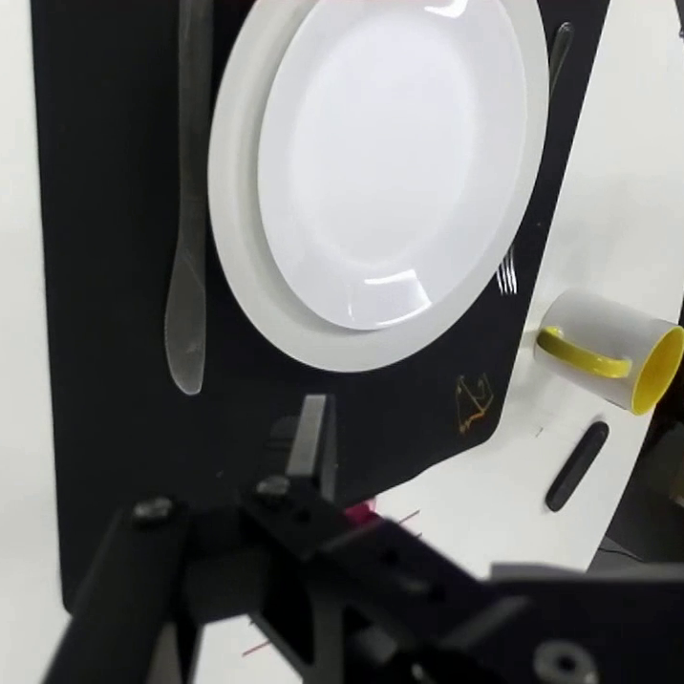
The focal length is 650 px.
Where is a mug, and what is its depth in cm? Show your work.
Pixel: (620, 325)
Edges: (544, 314), (672, 378)
Span in pixels = √((672 - 544)² + (378 - 314)²) = 143 px
Actual span ≈ 12.6 cm
Depth = focal length · actual span / span in pixels = 650 · 12.6 / 143 = 57.3 cm
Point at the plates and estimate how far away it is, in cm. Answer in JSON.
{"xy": [392, 158], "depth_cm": 36.4}
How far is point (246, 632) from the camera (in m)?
0.456
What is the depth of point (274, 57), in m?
0.276
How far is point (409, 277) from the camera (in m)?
0.409
